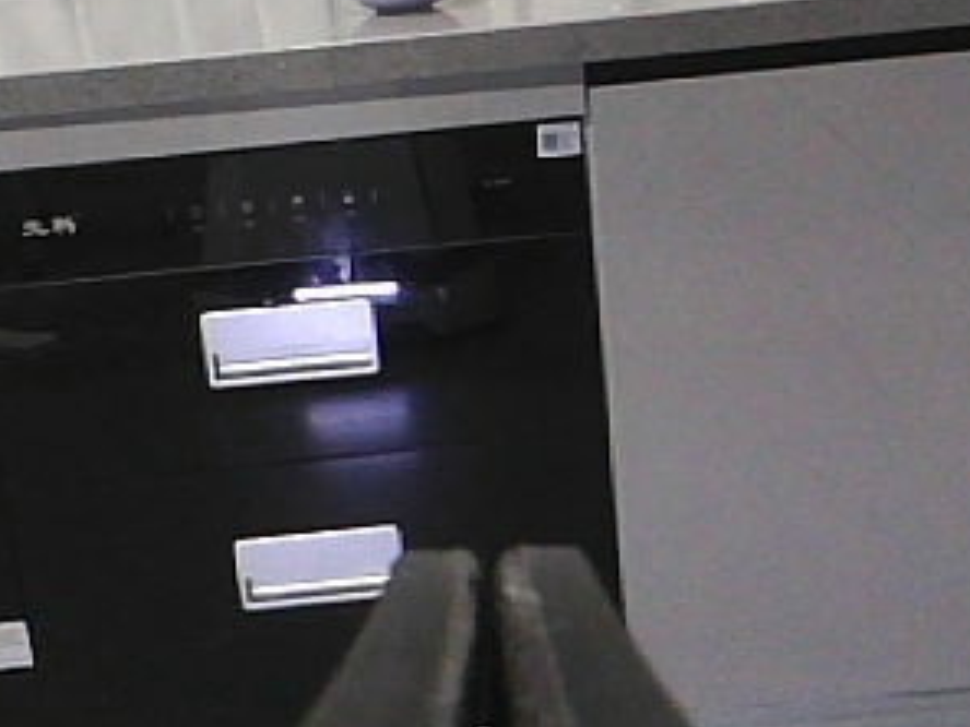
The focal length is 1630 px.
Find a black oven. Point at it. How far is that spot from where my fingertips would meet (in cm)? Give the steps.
Where the fingertips would meet: at (493, 677), depth ≈ 12.0 cm
Black oven: at (286, 365), depth ≈ 147.8 cm
Forward = object depth - fingertip depth = 147.8 - 12.0 = 135.8 cm
Right of the fingertips ≈ -18.6 cm
Down from the fingertips ≈ 5.6 cm
Total distance = sqrt(forward^2 + right^2 + down^2) = sqrt(135.8^2 + (-18.6)^2 + 5.6^2) = 137.2 cm
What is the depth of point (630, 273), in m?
1.454
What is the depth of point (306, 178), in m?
1.419
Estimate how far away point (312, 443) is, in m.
1.498
